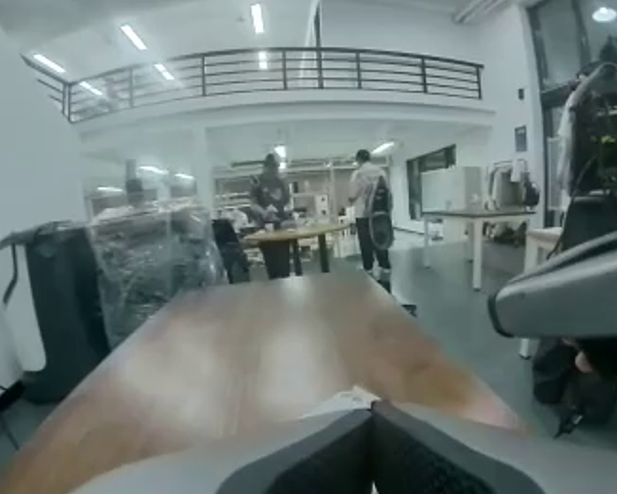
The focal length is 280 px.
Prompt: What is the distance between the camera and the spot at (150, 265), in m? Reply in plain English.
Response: 1.25 metres, roughly.

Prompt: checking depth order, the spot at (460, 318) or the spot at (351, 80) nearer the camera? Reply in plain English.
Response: The spot at (460, 318), I think.

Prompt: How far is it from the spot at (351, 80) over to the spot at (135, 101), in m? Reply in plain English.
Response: roughly 3.58 metres

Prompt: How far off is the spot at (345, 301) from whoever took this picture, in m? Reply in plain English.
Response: The spot at (345, 301) sits about 0.64 metres away.

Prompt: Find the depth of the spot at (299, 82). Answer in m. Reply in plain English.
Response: Looks like 4.54 metres.

